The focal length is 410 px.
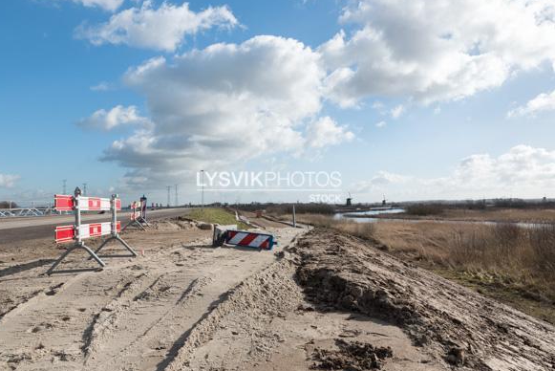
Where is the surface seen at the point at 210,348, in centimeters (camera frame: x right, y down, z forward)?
(-72, 175, 444)

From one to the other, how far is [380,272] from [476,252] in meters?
11.2

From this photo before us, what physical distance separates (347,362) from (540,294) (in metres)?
10.8

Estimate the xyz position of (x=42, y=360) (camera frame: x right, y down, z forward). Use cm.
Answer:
(-238, 177, 418)

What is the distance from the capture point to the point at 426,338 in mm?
4874

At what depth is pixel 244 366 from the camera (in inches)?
159

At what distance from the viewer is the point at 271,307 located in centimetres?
605

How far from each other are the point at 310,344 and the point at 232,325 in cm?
107

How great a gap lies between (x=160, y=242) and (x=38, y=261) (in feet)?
15.7

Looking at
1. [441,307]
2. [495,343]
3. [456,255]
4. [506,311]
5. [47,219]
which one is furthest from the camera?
[47,219]

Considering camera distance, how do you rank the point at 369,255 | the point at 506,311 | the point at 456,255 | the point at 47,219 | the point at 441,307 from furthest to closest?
1. the point at 47,219
2. the point at 456,255
3. the point at 369,255
4. the point at 506,311
5. the point at 441,307

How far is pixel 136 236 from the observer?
1743cm

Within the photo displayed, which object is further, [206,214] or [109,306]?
[206,214]

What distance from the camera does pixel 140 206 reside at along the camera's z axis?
884 inches

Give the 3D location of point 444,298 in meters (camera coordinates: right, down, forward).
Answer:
(3.50, 2.38, 8.68)

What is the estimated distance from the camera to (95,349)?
14.5ft

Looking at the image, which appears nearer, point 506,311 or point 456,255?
point 506,311

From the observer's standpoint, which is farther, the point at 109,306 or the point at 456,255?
the point at 456,255

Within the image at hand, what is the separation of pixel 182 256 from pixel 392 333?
6.58 metres

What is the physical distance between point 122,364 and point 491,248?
18.3 m

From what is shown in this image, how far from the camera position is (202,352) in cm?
432

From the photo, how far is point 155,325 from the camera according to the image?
512cm

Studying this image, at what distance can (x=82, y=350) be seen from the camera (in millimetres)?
4421
